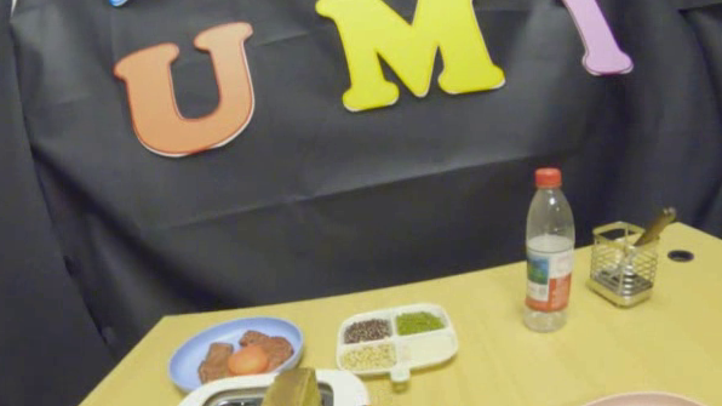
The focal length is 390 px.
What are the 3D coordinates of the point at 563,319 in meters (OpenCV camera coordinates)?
(0.281, 0.170, 0.454)

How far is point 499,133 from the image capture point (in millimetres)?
802

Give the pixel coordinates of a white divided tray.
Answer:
(434, 349)

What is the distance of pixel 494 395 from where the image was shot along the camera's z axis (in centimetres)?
35.7

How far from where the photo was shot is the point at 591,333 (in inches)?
16.52

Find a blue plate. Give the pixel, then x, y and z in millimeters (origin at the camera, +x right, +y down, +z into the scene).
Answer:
(199, 352), at (-244, 261, 520)

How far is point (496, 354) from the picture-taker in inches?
17.17

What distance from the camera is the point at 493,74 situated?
785 mm

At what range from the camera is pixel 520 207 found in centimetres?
82.5

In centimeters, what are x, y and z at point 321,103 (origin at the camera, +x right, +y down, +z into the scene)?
(-7.5, -23.4, 77.3)

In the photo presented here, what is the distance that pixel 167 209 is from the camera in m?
0.762

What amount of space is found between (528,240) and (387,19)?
1.970 feet

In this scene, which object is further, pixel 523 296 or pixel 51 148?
pixel 51 148

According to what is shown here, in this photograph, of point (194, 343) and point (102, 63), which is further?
point (102, 63)

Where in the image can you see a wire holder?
(619, 264)

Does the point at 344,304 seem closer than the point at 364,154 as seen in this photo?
Yes

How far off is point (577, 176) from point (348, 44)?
615 mm

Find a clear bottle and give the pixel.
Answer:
(548,247)

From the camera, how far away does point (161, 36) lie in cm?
71.4

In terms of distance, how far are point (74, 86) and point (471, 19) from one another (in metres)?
0.903

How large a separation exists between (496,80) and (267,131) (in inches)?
20.13
